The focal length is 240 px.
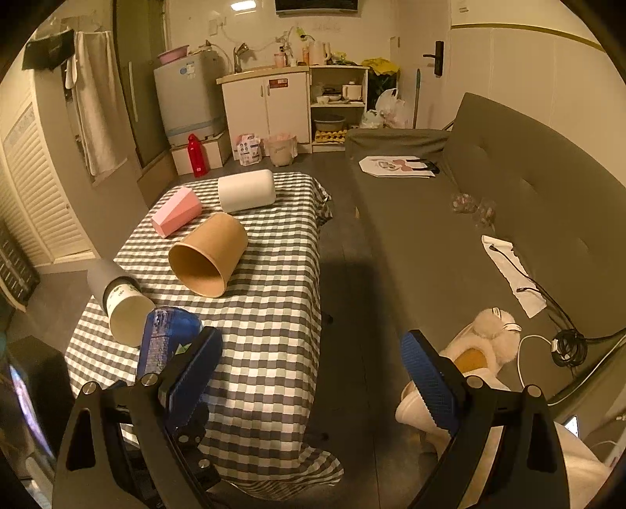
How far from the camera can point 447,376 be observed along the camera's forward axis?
73 millimetres

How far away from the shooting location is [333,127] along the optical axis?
6.230 feet

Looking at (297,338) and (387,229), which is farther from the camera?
(387,229)

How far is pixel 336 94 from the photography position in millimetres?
1771

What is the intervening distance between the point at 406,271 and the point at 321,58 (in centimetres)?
194.2

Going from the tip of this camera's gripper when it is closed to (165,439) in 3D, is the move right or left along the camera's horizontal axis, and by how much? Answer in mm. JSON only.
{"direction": "left", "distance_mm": 43}

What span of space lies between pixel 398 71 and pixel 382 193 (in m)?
1.616

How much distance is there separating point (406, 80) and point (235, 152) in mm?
1630

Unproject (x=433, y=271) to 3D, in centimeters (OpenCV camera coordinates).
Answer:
(32.2, 2.2, 59.0)

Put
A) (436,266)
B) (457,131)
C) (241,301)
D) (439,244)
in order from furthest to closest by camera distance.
(457,131), (439,244), (436,266), (241,301)

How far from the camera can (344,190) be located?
149.2cm

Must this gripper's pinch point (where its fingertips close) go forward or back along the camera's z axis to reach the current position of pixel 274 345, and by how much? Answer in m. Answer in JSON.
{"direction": "forward", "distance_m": 0.118}

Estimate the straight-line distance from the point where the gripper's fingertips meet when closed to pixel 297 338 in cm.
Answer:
13.7

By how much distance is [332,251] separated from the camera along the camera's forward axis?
1.097 metres

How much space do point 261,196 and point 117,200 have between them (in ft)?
4.518

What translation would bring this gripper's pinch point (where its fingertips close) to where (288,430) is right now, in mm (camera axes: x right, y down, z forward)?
(-24, 119, 56)

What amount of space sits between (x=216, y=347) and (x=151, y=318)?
0.527ft

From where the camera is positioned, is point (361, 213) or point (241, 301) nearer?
point (241, 301)

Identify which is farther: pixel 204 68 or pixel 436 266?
pixel 204 68

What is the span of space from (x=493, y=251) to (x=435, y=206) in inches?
10.89

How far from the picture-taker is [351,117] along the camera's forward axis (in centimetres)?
191.1

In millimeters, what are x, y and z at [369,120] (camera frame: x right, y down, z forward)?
(480, -1205, 1754)

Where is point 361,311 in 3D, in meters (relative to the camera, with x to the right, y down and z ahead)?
(0.177, 0.180, 0.861)

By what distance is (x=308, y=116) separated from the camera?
1.746 metres

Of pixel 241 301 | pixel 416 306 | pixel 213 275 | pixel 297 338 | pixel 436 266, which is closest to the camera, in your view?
pixel 297 338

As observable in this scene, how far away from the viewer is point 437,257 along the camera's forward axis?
0.623 meters

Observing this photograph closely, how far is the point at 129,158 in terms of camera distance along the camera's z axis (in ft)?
4.012
